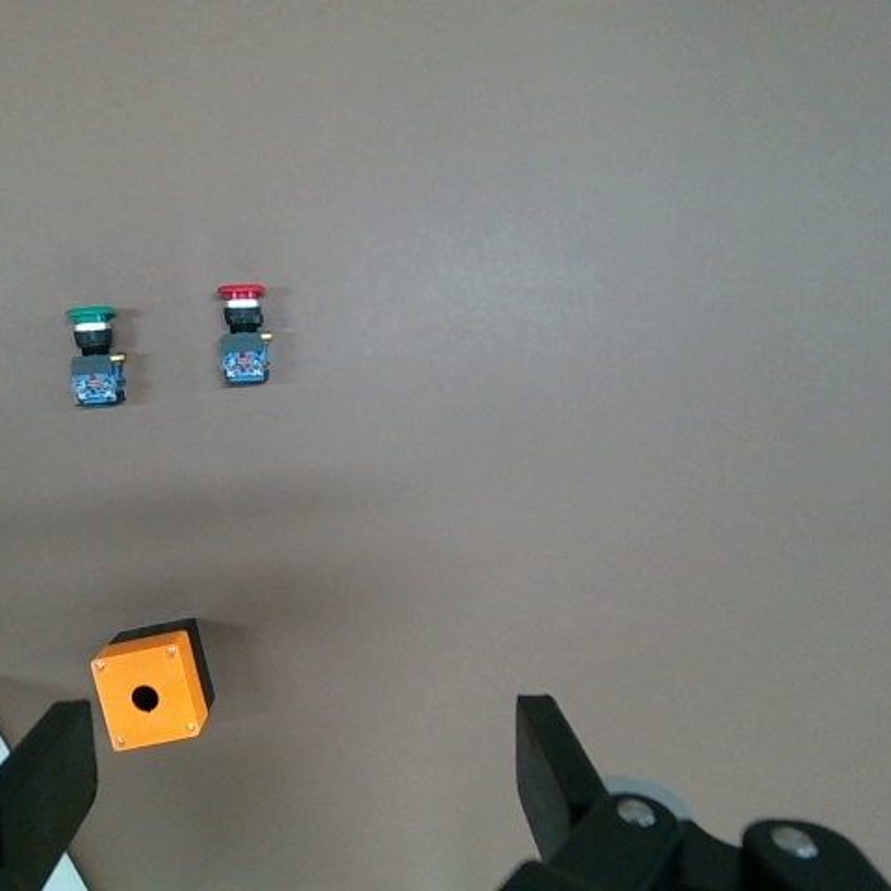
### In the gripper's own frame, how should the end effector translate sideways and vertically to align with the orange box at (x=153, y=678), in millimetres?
left 144 millimeters, then down 168 millimeters

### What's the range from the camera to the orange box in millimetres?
567 millimeters

